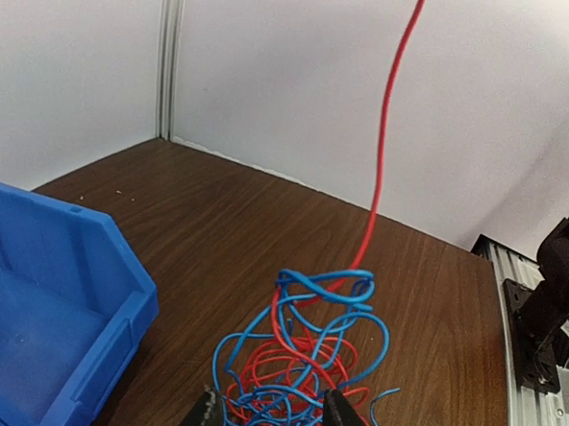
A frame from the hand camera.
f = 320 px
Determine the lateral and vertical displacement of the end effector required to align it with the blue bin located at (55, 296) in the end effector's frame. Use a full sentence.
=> To line the gripper up with the blue bin located at (55, 296) in its own frame, it should move 0.218 m to the left and 0.081 m down.
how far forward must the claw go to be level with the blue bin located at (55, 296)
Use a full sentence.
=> Along the gripper's pointing direction, the blue bin located at (55, 296) lies ahead of the fingertips by 0.159 m.
